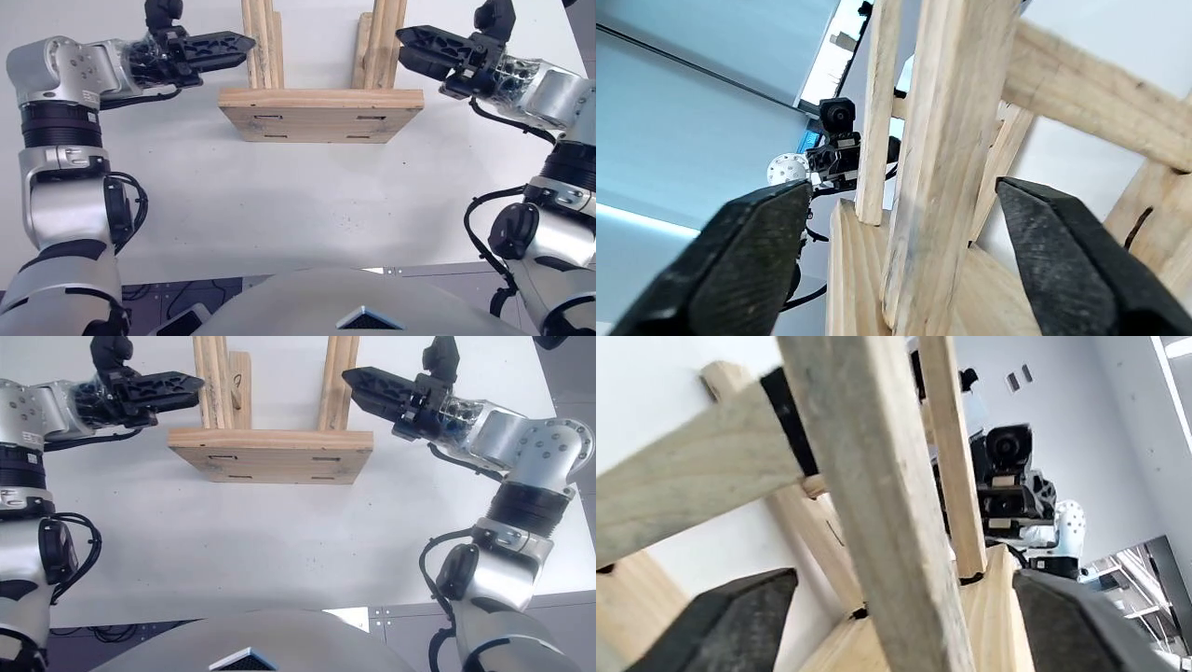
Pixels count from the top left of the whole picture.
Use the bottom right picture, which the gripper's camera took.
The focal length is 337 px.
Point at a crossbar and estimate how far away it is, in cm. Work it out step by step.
Location: (665, 487)
Endpoints: (647, 447), (688, 528)
Size in the image = sqrt((688 - 647)^2 + (528 - 447)^2) = 91 px
Real size ≈ 2.6 cm
Distance from the camera = focal length * real size / size in the image = 337 * 2.6 / 91 = 9.6 cm
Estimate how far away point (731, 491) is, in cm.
9.5
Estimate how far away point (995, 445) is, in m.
0.297
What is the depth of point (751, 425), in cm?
8.8
